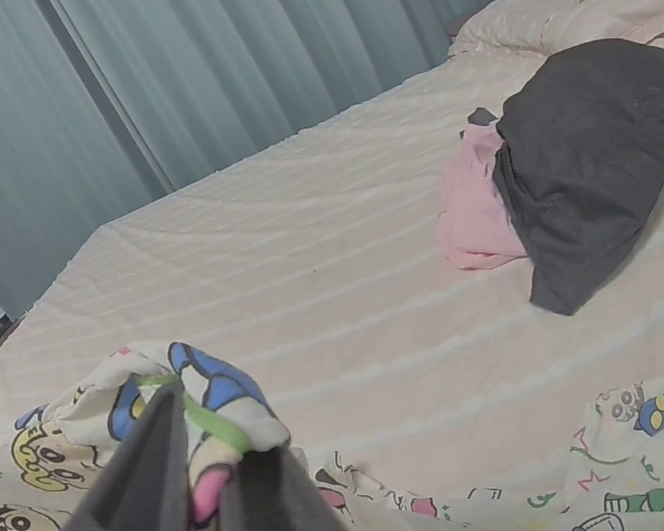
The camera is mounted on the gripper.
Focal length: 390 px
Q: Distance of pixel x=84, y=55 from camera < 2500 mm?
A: Yes.
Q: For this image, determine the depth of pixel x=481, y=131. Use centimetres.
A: Roughly 60.0 cm from the viewpoint.
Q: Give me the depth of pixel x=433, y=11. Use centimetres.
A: 143.7 cm or so.
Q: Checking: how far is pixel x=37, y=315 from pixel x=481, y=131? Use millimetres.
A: Somewhere around 1151 mm.
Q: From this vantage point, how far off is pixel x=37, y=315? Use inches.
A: It's 35.9 in away.
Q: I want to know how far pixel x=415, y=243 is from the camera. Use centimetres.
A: It's about 59.0 cm away.
